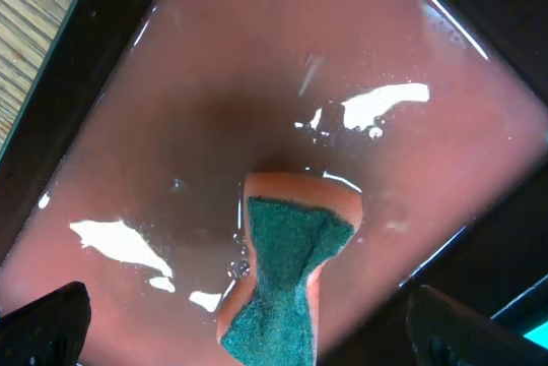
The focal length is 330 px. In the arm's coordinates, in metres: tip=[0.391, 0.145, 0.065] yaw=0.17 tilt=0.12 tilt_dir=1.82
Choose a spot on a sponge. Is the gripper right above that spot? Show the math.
Sponge: at (301, 209)
Spot straight below the gripper: (248, 231)
Error right in the picture ≈ 0.020 m
Error up in the picture ≈ 0.012 m
Picture right, in the arm's axes = (cos(yaw), sin(yaw)) = (cos(0.17), sin(0.17)) = (0.986, 0.169)
Picture up, in the arm's axes = (-sin(yaw), cos(yaw)) = (-0.169, 0.986)
Move = error right * picture right + error up * picture up = 0.020 * (0.986, 0.169) + 0.012 * (-0.169, 0.986) = (0.018, 0.015) m
New position = tip + move = (0.391, 0.145) + (0.018, 0.015) = (0.409, 0.160) m
Length of the move = sqrt(0.018^2 + 0.015^2) = 0.023 m
Lined up (within 0.02 m)? 0.023 >= 0.02, so no
